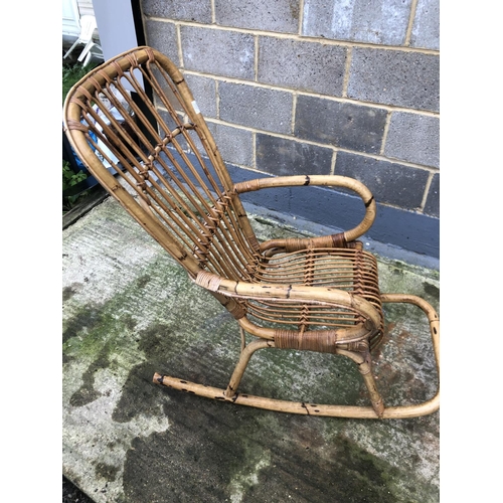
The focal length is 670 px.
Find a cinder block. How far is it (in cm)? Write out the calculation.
Position in the image: (340, 124)
Edge pixels: (296, 114), (383, 133)
Size in the image = √((383 − 296)² + (133 − 114)²) = 89 px
Real size ≈ 40.0 cm
Distance = focal length × real size / size in the image = 670 × 40.0 / 89 = 301.1 cm
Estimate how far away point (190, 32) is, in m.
3.113
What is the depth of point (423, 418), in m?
2.570
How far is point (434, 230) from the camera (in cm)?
307.3
